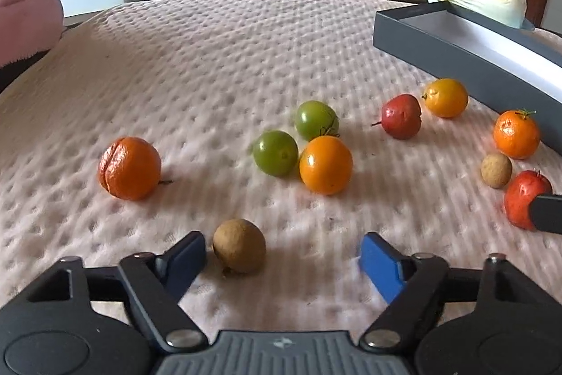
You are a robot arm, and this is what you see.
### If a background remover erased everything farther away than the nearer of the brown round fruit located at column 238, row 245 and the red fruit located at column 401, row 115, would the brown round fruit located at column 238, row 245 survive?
Yes

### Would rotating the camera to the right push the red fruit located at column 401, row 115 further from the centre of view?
No

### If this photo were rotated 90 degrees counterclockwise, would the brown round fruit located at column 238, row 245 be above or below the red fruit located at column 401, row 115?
Below

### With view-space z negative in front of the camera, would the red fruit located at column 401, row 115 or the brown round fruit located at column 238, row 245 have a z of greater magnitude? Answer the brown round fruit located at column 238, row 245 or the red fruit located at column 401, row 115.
The red fruit

